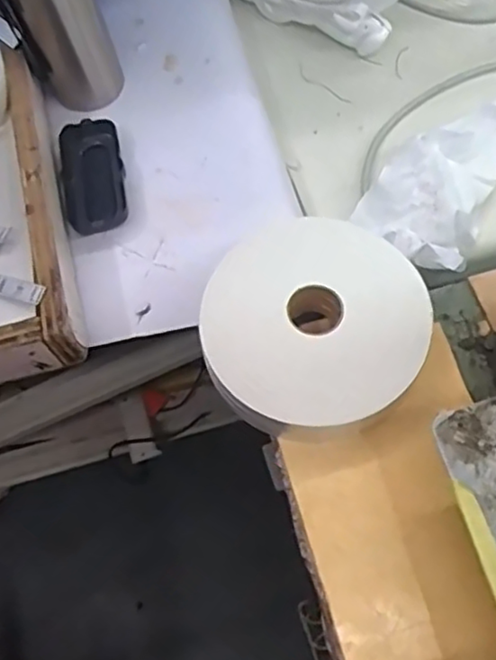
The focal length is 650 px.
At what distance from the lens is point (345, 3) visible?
623 mm

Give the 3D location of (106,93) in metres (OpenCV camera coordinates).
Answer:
(-0.134, -0.225, 0.611)

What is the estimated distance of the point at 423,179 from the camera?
586mm

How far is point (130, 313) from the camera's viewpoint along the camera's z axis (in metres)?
0.53

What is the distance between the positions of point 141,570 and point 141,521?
8.8 centimetres

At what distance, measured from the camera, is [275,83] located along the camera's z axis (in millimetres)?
674

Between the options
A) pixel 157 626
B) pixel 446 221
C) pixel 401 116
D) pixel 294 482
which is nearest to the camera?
pixel 294 482

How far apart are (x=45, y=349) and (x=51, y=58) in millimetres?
275

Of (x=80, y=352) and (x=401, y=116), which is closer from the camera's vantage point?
(x=80, y=352)

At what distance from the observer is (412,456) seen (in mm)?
474

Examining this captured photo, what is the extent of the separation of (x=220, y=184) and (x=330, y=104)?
0.19 meters

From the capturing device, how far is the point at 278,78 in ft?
2.22

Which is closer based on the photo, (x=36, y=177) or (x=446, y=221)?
(x=36, y=177)

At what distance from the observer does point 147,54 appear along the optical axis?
0.64m

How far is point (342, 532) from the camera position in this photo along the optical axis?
0.46 meters

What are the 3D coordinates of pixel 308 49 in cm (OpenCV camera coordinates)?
(6.7, -31.1, 70.1)

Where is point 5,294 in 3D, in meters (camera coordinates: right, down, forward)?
(-0.178, -0.027, 0.488)

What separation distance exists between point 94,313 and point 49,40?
0.795 feet

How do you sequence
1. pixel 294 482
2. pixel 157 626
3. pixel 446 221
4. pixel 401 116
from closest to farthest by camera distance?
pixel 294 482, pixel 446 221, pixel 401 116, pixel 157 626

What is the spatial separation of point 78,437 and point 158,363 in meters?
0.39

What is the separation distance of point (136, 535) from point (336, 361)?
0.96 m

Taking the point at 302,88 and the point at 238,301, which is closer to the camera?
the point at 238,301

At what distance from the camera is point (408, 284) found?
476 millimetres
